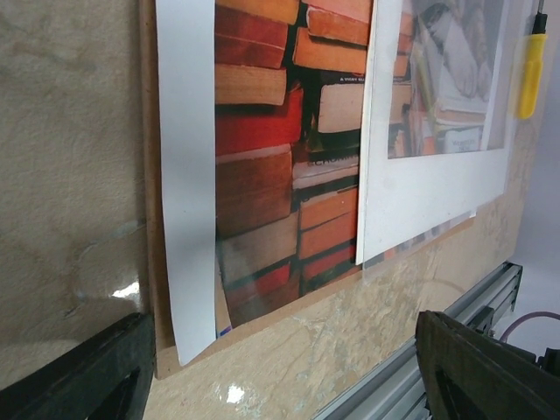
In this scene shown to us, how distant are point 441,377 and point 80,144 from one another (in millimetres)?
100

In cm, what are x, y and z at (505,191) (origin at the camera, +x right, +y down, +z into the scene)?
(27.8, -2.5, 42.0)

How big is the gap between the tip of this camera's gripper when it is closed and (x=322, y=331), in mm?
79

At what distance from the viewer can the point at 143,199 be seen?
8.9 cm

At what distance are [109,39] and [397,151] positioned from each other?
0.15 meters

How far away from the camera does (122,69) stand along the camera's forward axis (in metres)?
0.08

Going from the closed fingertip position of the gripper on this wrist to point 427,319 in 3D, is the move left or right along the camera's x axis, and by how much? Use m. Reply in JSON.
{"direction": "right", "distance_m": 0.036}

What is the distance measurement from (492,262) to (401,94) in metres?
0.36

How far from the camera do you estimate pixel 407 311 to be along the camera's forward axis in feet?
0.81

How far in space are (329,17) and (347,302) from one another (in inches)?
5.23

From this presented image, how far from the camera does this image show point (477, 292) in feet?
1.43

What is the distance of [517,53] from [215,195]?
1.176 ft

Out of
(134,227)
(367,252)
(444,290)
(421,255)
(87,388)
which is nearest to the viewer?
(87,388)

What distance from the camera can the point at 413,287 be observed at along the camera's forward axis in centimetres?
24.8

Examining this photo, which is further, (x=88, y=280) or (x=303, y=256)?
(x=303, y=256)

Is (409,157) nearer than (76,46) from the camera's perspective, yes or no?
No

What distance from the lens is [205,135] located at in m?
0.10

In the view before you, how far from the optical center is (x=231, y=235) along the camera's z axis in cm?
11.1

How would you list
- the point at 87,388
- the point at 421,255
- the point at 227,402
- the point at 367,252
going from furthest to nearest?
the point at 421,255, the point at 367,252, the point at 227,402, the point at 87,388

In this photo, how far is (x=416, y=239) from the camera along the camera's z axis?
22.5cm

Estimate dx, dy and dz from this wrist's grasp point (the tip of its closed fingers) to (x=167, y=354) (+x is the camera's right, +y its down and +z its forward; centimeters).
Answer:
(-3.6, 1.0, 0.7)

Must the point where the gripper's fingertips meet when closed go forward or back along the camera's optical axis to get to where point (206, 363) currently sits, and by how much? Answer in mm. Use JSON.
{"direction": "forward", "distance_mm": 21}

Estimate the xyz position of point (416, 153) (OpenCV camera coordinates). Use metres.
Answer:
(0.080, -0.034, 0.200)

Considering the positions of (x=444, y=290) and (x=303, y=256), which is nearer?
(x=303, y=256)

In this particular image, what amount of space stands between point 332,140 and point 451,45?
0.426 ft

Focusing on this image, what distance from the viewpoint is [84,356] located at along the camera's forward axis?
0.07m

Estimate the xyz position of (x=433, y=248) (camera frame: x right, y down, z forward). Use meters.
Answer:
(0.119, 0.029, 0.265)
